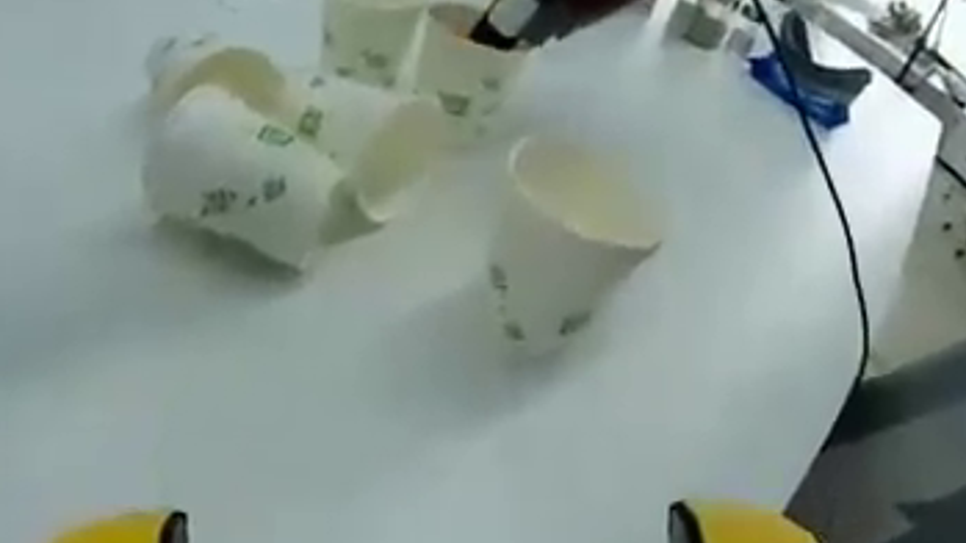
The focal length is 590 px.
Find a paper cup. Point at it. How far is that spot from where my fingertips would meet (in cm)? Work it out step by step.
Where the fingertips would meet: pixel (411, 468), depth ~ 12.4 cm
Paper cup: pixel (563, 286), depth ~ 22.8 cm
Ahead = object depth - fingertip depth = 22.8 - 12.4 = 10.4 cm
Right of the fingertips ~ 5.8 cm
Down from the fingertips ~ -3.3 cm
Distance = sqrt(ahead**2 + right**2 + down**2) = sqrt(10.4**2 + 5.8**2 + (-3.3)**2) = 12.4 cm
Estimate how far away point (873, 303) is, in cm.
39.7
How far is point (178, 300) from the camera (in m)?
0.257
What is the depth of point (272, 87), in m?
0.317
